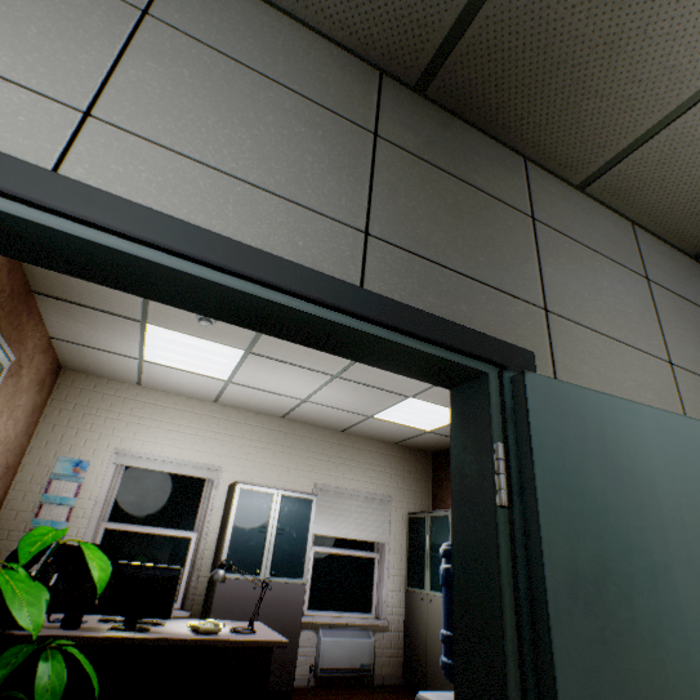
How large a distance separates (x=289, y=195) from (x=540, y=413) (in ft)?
3.33

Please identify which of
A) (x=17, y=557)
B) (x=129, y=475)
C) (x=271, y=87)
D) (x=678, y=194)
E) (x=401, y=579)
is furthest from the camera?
(x=401, y=579)

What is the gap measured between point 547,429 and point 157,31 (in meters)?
1.70

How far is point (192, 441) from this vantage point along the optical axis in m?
5.56

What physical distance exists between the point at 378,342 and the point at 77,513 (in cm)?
511

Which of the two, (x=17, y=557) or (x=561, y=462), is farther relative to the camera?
(x=17, y=557)

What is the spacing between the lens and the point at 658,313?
6.81 feet

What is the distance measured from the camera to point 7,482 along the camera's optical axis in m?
4.37

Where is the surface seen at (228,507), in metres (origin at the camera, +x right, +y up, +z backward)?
(-1.52, -1.98, -5.12)

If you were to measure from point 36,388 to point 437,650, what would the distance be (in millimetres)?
5624

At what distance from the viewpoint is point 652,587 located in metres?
1.15

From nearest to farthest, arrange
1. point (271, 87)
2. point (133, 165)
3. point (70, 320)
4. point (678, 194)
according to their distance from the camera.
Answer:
1. point (133, 165)
2. point (271, 87)
3. point (678, 194)
4. point (70, 320)

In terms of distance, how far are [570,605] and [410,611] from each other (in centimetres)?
561

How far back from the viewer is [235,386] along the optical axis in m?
5.19

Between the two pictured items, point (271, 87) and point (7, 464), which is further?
point (7, 464)

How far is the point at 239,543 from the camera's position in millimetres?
4852

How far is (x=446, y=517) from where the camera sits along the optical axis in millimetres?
5630

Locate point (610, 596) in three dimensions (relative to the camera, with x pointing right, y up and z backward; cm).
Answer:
(69, -66, -109)

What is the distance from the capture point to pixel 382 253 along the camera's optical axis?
1.36 meters

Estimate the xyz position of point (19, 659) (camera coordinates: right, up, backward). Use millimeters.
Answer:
(-1610, -1510, -1972)

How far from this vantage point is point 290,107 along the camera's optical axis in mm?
1421

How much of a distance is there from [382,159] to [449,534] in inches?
205

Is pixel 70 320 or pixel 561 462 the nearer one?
pixel 561 462
